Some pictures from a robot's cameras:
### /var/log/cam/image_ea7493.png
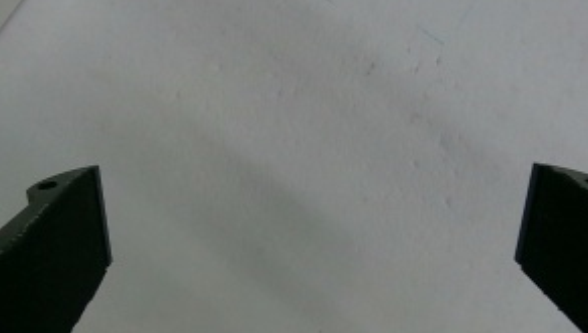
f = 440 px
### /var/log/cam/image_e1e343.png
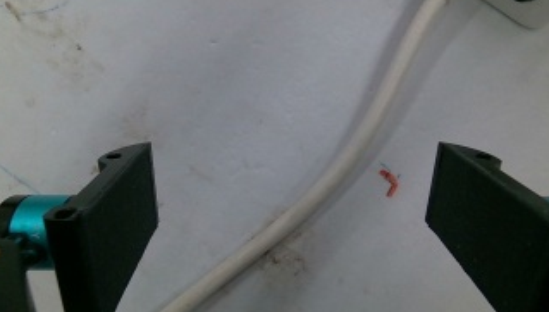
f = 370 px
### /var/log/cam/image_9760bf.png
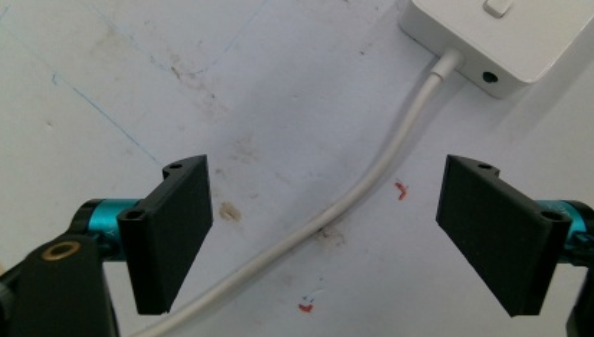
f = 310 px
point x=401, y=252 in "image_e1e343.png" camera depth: 15.3 cm
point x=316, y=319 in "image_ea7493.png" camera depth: 17.9 cm
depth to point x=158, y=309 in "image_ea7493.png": 17.0 cm
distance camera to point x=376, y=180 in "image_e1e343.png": 15.3 cm
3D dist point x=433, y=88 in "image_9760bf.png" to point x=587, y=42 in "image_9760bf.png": 10.3 cm
